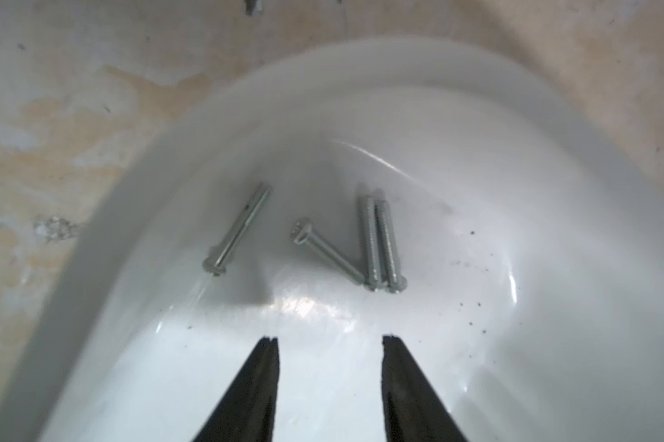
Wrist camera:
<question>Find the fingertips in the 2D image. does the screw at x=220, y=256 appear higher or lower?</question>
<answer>higher</answer>
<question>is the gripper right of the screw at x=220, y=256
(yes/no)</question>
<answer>yes</answer>
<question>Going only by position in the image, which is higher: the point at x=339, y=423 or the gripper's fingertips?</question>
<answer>the gripper's fingertips</answer>
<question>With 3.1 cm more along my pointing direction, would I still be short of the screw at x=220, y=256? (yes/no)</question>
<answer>no</answer>
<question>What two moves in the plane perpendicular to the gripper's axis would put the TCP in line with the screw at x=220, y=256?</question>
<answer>3.9 cm left / 2.0 cm up</answer>
